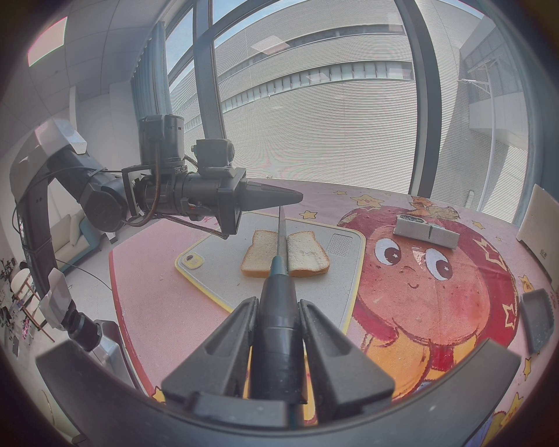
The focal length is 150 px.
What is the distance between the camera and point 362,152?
0.691 meters

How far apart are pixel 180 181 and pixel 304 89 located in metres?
0.890

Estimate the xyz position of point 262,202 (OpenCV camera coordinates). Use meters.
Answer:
(-0.020, -0.026, 0.181)

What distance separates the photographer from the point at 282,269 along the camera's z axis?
10.4cm

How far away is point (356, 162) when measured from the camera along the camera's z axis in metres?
0.732

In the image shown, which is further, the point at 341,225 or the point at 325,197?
the point at 325,197

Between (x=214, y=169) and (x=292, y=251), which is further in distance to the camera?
(x=292, y=251)

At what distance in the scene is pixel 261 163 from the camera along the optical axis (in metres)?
1.056

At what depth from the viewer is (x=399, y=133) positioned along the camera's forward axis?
541 millimetres

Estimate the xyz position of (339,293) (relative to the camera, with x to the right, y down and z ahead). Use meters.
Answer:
(0.063, 0.074, 0.146)

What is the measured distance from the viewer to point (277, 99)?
29.79 inches

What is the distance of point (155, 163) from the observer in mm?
132

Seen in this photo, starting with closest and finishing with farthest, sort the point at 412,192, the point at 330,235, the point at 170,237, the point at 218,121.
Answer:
1. the point at 330,235
2. the point at 170,237
3. the point at 412,192
4. the point at 218,121

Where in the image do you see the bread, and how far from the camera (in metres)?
[302, 254], 0.186 metres

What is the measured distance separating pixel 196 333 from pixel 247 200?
15.6 centimetres

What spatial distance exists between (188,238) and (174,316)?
17.4 cm

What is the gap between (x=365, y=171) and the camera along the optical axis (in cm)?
72.9

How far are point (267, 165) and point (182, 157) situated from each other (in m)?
0.944
